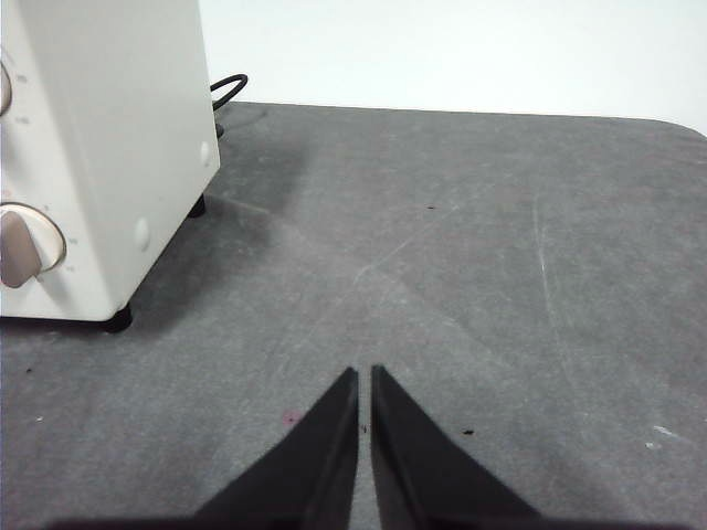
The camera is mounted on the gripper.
Depth-wise, of the oven at <112, 142> and the spot at <357, 54>, the nearer is the oven at <112, 142>.
From the lens, the spot at <536, 186> is about 49.2 cm away.
Measured from the camera, the spot at <528, 184> is 49.4 cm away.
Looking through the camera, the spot at <190, 126> is about 35.1 cm away.
